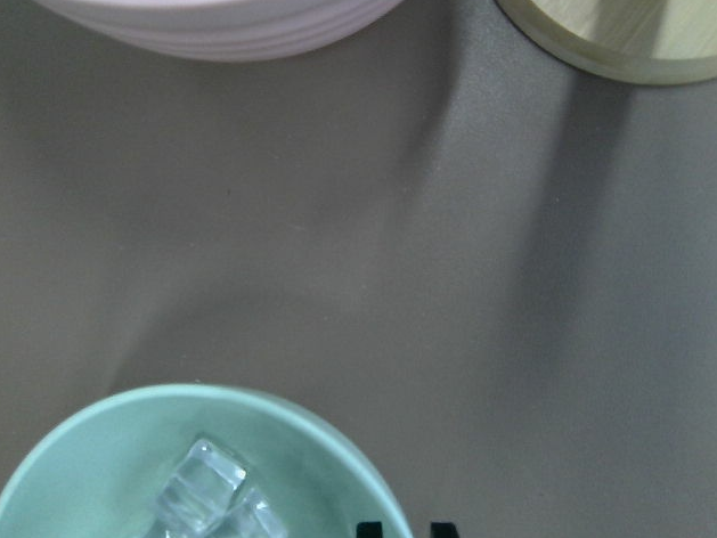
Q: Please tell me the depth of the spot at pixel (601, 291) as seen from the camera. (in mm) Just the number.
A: 205
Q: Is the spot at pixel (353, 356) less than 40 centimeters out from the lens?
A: yes
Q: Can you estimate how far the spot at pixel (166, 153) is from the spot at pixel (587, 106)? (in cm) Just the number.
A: 17.2
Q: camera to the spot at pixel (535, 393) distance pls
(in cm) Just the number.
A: 20.4
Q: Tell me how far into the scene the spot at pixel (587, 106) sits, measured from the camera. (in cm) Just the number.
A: 21.2
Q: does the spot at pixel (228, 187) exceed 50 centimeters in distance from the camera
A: no
